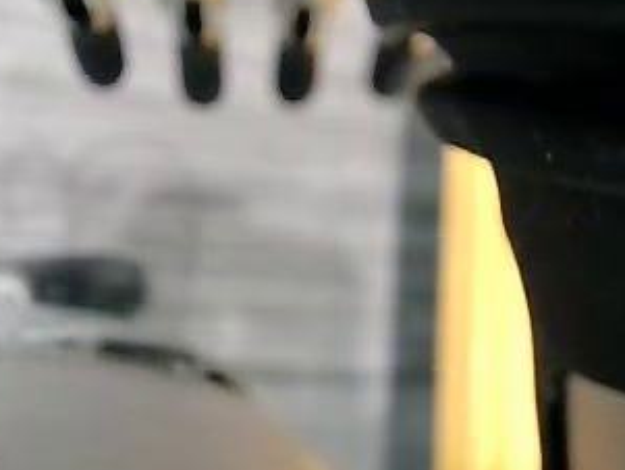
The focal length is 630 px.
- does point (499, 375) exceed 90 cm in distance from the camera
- No.
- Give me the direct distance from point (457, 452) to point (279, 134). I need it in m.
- 0.313 m.
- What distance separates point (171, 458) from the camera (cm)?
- 8.1 cm.
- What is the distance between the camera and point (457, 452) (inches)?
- 18.3 in.
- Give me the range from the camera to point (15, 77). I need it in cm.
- 50.8 cm.
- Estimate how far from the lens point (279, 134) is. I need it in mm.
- 603 mm.
